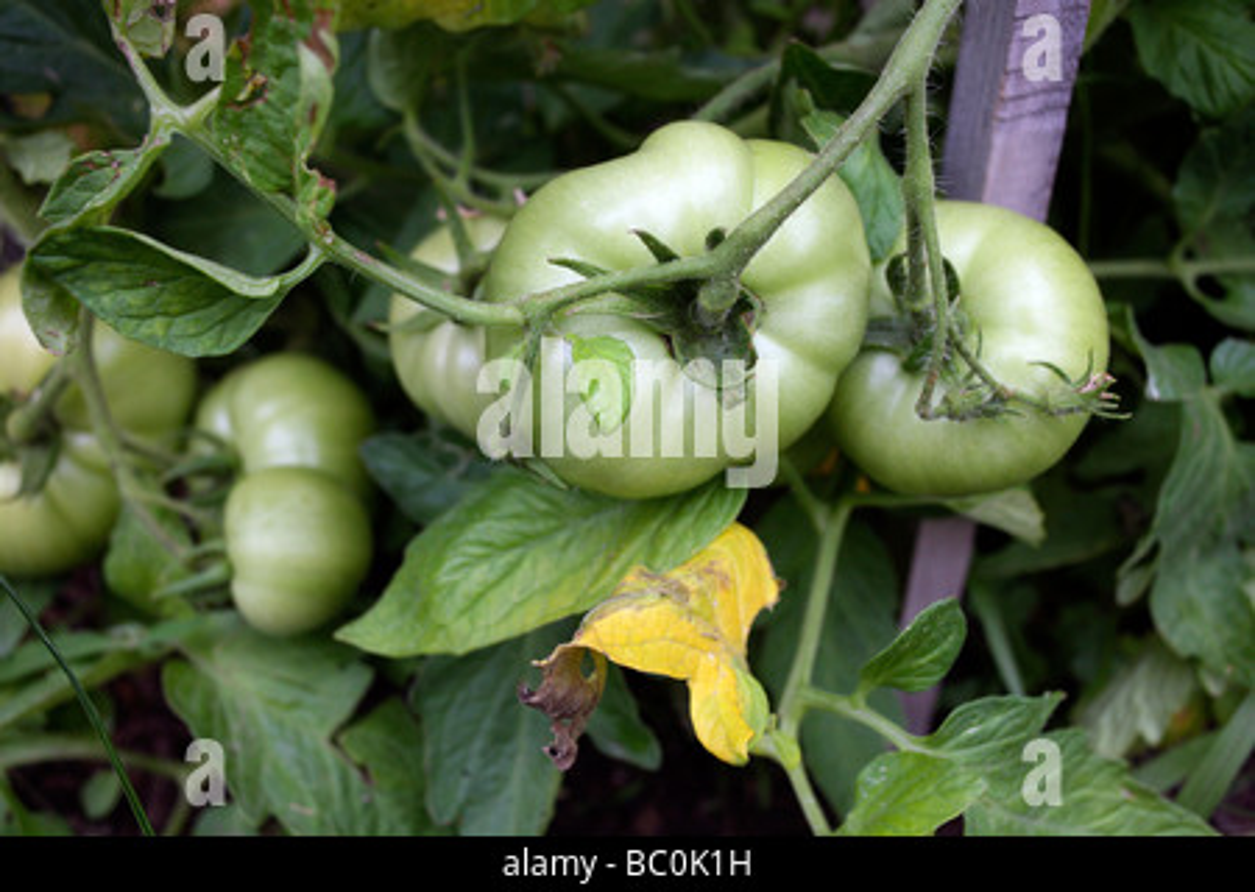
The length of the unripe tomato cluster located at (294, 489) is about 8.0 cm.
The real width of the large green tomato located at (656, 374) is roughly 8.8 cm.
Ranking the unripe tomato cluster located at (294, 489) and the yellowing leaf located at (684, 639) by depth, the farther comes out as the unripe tomato cluster.
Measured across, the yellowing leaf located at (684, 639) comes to 4.7 cm.
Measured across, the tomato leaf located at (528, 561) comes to 3.8 cm.
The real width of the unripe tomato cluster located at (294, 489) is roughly 4.0 cm.
